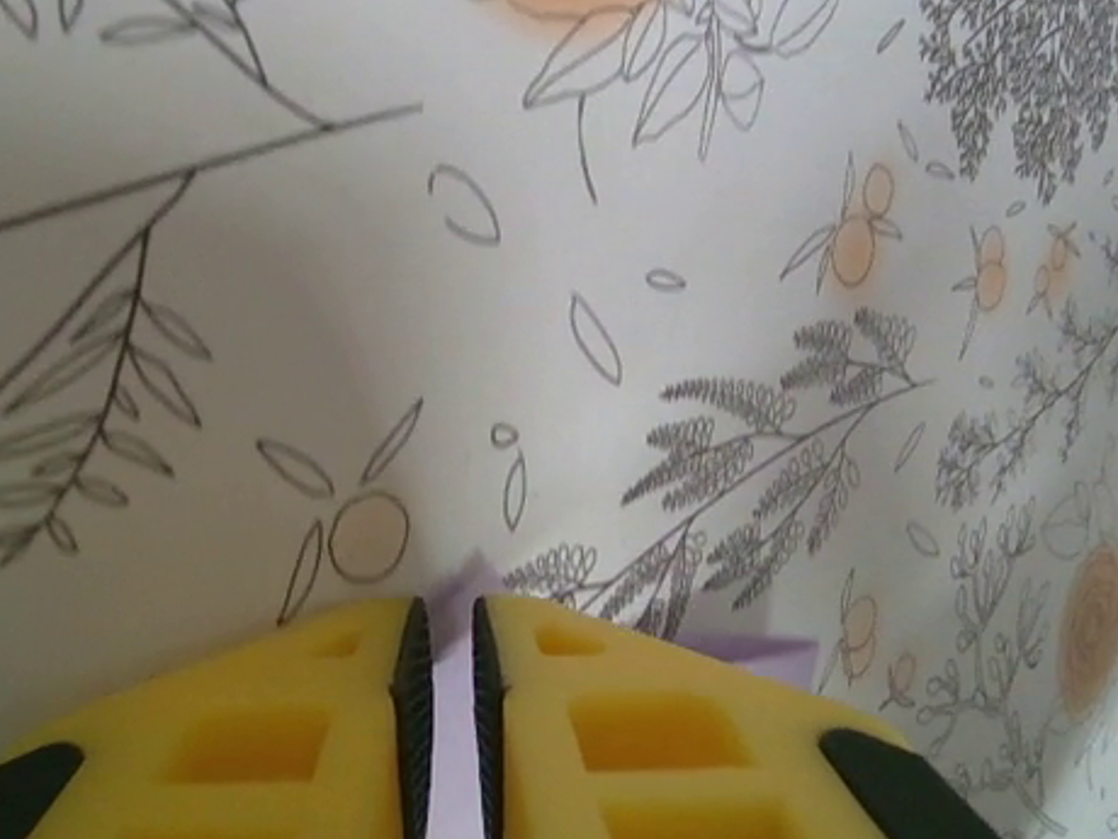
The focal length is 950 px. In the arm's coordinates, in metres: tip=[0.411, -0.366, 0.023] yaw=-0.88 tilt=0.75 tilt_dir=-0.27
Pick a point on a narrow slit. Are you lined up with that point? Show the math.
Narrow slit: pixel (445, 623)
Spot straight below the gripper: (423, 621)
Offset right in the image ≈ 0.003 m
Offset up in the image ≈ -0.001 m
Image right, in the arm's axes = (cos(yaw), sin(yaw)) = (cos(-0.88), sin(-0.88)) = (0.637, -0.771)
Image up, in the arm's axes = (-sin(yaw), cos(yaw)) = (0.771, 0.637)
Move = offset right * image right + offset up * image up = 0.003 * (0.637, -0.771) + (-0.001) * (0.771, 0.637) = (0.001, -0.003) m
New position = tip + move = (0.411, -0.366) + (0.001, -0.003) = (0.412, -0.369) m
Length of the move = sqrt(0.001^2 + (-0.003)^2) = 0.003 m
Lined up (within 0.02 m)? 0.003 < 0.02, so yes
